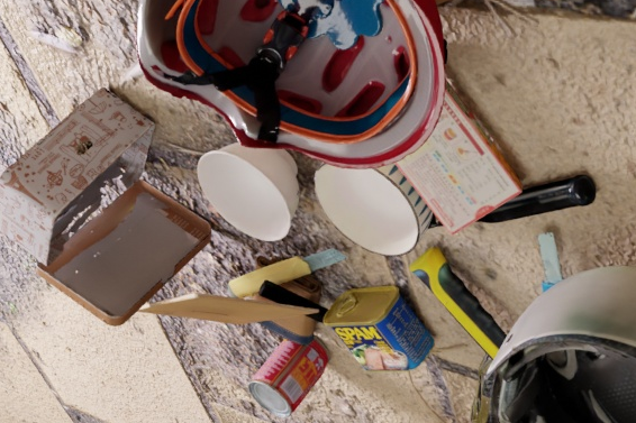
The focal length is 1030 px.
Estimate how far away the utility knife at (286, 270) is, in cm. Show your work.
Opposite edges: (229, 291), (339, 250)
Physical size parallel to the image plane ~ 13.4 cm
Size in pixels = sqrt((339 - 229)**2 + (291 - 250)**2) = 117 px
Depth = focal length * physical size / size in pixels = 1030 * 13.4 / 117 = 118.0 cm
